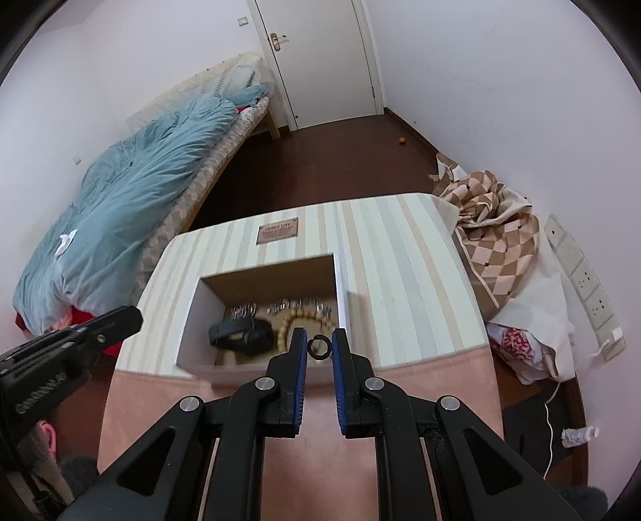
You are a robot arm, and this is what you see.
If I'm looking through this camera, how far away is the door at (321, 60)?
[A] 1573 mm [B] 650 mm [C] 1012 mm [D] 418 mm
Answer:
[A]
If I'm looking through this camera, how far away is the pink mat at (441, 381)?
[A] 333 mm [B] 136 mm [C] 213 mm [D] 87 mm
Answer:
[C]
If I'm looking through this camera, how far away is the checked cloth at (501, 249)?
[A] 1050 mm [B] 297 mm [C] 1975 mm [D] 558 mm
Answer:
[D]
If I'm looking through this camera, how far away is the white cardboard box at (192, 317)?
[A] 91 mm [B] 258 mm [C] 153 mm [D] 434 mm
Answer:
[B]
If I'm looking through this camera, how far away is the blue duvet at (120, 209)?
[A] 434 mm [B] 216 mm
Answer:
[A]
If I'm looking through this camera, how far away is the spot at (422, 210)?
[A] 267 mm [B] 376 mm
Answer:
[B]
